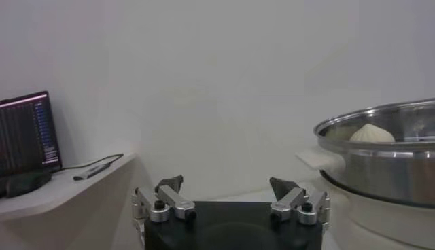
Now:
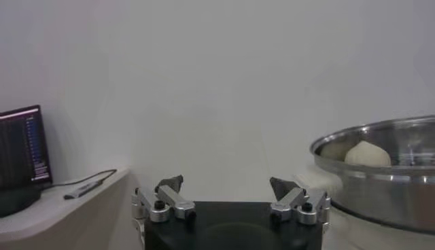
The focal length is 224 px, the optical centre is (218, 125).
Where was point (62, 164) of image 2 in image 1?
[71, 149]
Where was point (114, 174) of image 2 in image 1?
[121, 158]
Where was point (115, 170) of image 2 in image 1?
[122, 155]
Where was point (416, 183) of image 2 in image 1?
[420, 159]
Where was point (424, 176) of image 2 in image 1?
[427, 152]
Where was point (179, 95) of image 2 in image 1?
[184, 80]
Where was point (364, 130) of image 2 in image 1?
[369, 113]
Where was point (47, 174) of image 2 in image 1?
[57, 158]
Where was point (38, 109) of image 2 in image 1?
[46, 94]
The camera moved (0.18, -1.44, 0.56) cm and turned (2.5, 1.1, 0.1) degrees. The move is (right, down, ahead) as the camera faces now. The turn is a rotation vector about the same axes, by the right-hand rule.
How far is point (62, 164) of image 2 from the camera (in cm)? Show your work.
Match in image 1: (71, 149)
Lens distortion: small
With the camera's turn undone = (71, 149) rotated by (-2.5, -1.1, -0.1) degrees = (64, 160)
Disparity in y = 160 - 164 = -4 px, too small to triangulate
Depth by eye ~ 70.5 cm
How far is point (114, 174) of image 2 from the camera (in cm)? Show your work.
Match in image 1: (121, 158)
Lens distortion: small
With the camera's turn undone = (121, 158) rotated by (-2.5, -1.1, -0.1) degrees = (115, 169)
Disparity in y = 169 - 174 = -5 px, too small to triangulate
Depth by eye ~ 60.9 cm
